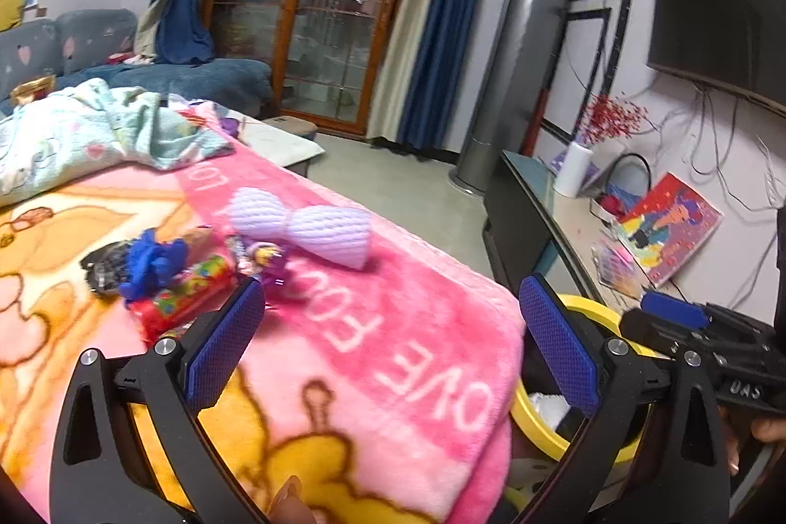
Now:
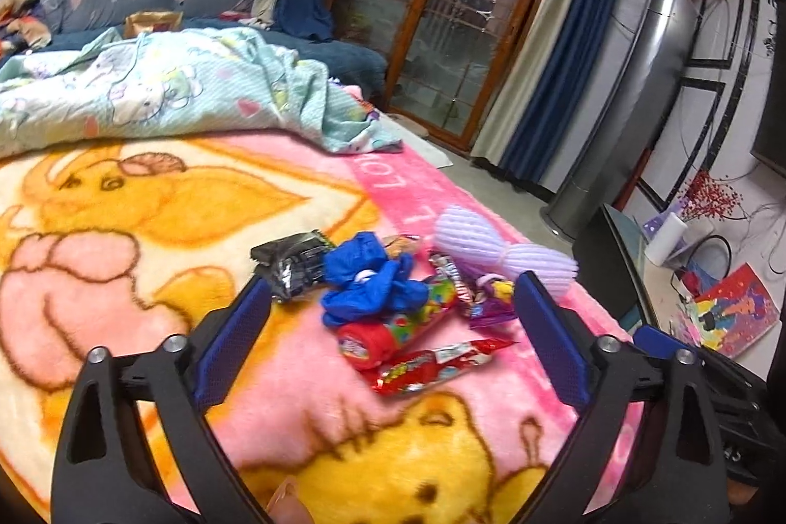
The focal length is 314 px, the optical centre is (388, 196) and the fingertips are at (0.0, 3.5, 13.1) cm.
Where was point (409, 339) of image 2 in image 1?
[174, 309]
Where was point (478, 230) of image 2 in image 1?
[261, 205]
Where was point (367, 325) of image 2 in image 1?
[139, 303]
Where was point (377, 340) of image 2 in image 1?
[146, 313]
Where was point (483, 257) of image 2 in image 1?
[267, 229]
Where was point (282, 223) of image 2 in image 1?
[111, 239]
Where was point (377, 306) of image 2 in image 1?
[137, 286]
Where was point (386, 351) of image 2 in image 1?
[153, 322]
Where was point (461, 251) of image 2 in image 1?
[249, 228]
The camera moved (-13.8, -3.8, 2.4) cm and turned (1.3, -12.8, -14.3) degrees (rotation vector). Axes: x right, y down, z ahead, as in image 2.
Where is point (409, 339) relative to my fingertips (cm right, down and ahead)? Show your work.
Same point in image 1: (174, 309)
Lens distortion: too large to triangulate
Depth ≈ 17.7 cm
Right of the camera ≈ 1.3 cm
Down from the camera ≈ 8.7 cm
Offset = (right, down, depth) - fingertips = (1.3, 8.7, 17.7) - (0.0, 3.5, 13.1) = (1.3, 5.2, 4.6) cm
Between the fingers? no
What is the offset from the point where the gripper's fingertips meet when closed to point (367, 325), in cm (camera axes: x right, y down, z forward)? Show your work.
Same point in image 1: (139, 303)
Lens distortion: too large to triangulate
Depth ≈ 17.1 cm
Right of the camera ≈ -1.2 cm
Down from the camera ≈ 7.5 cm
Offset = (right, down, depth) - fingertips = (-1.2, 7.5, 17.1) - (0.0, 3.5, 13.1) = (-1.2, 4.0, 4.0) cm
Between the fingers? no
